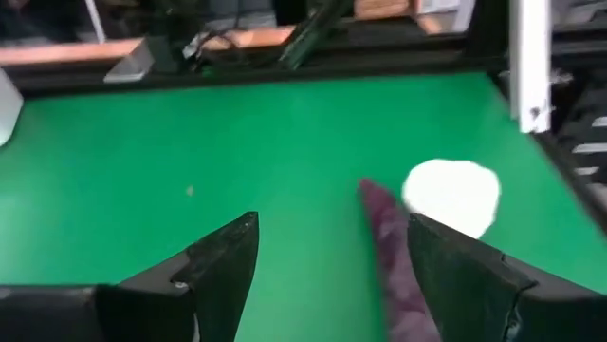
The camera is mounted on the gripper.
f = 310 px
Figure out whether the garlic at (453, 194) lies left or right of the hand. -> Right.
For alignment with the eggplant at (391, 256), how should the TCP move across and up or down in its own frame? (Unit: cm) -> Right by 3.9 cm, down by 5.1 cm.
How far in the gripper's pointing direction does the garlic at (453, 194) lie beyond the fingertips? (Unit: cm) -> ~7.2 cm.
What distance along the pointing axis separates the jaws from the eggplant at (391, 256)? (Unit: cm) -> ~5.6 cm.
